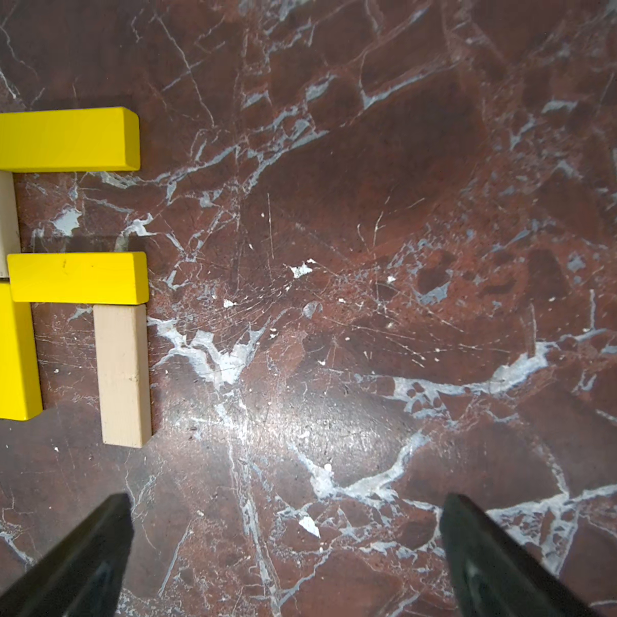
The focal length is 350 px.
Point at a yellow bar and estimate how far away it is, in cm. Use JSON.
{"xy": [50, 277], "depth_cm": 22.1}
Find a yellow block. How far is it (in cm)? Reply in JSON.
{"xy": [67, 140], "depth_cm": 20.3}
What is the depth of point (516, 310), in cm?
19.1
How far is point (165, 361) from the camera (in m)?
0.23
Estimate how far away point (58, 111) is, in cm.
20.1
